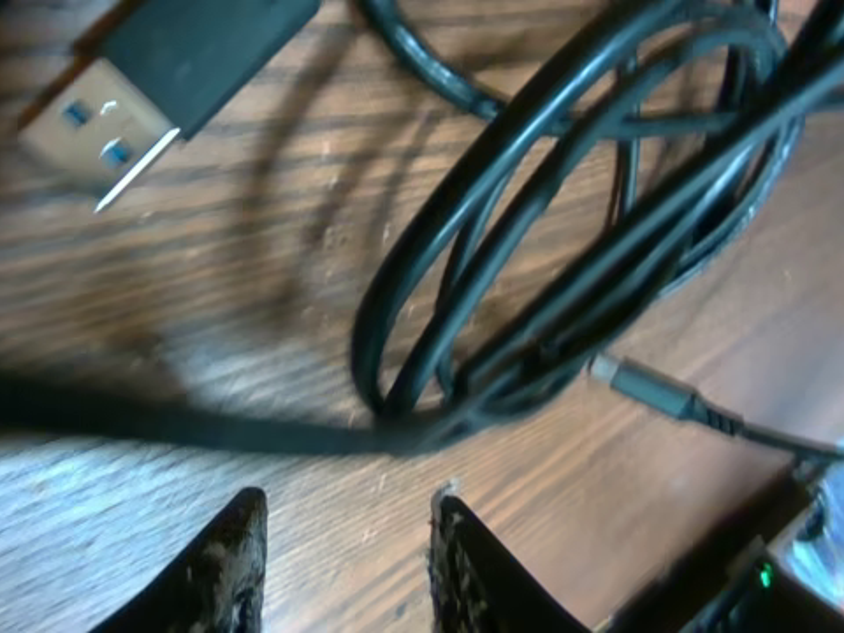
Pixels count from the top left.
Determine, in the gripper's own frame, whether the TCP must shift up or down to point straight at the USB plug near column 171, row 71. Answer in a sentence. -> In gripper coordinates, the vertical direction toward the USB plug near column 171, row 71 is up.
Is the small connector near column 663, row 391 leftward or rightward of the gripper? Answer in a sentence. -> To grasp the small connector near column 663, row 391, the jaws have to slide right.
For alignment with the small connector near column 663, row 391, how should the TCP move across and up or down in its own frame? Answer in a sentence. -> The alignment correction needed for the small connector near column 663, row 391 in gripper coordinates is 4.6 in to the right and 1.8 in down.
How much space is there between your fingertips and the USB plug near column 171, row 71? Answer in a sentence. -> From the end effector fingertips to the USB plug near column 171, row 71 it is 2.9 in.
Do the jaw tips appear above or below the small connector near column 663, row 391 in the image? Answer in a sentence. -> The jaw tips appear below the small connector near column 663, row 391 in the image.
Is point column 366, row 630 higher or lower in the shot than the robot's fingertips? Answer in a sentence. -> Point column 366, row 630 is lower in the shot.
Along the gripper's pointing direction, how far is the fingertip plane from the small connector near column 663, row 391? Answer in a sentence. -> In the gripper's forward direction, the gap from the tips to the small connector near column 663, row 391 measures 4.3 in.
